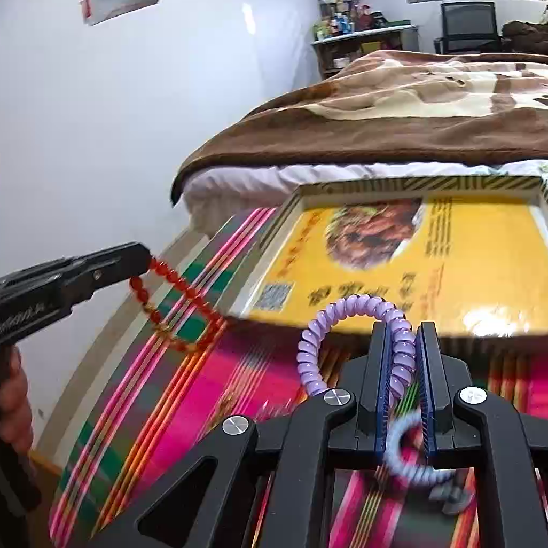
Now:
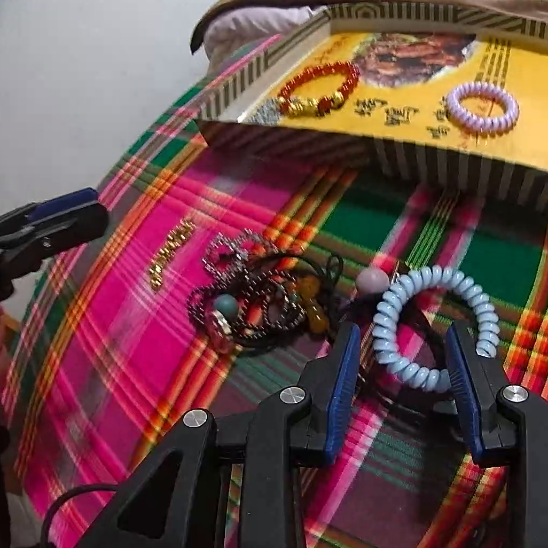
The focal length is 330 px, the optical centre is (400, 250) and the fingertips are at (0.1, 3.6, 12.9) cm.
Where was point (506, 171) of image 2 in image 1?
[453, 342]
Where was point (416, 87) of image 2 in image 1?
[382, 267]
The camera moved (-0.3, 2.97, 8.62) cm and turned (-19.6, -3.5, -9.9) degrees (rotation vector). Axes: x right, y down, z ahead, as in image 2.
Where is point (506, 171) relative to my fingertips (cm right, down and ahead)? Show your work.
In image 1: (453, 342)
Lens distortion: too large to triangulate
Depth by eye: about 14.9 cm
Right of the camera: about 5.1 cm
Down from the camera: about -3.8 cm
From the fingertips = (right, down, depth) - fingertips = (5.1, -3.8, 14.9) - (0.1, 3.6, 12.9) = (5.0, -7.4, 2.0) cm
Between the fingers? no
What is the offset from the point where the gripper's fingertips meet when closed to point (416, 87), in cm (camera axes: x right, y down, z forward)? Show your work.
In image 1: (382, 267)
Lens distortion: too large to triangulate
Depth by eye: about 23.1 cm
Right of the camera: about 1.2 cm
Down from the camera: about -12.5 cm
From the fingertips = (right, down, depth) - fingertips = (1.2, -12.5, 23.1) - (0.1, 3.6, 12.9) = (1.1, -16.1, 10.2) cm
Between the fingers? no
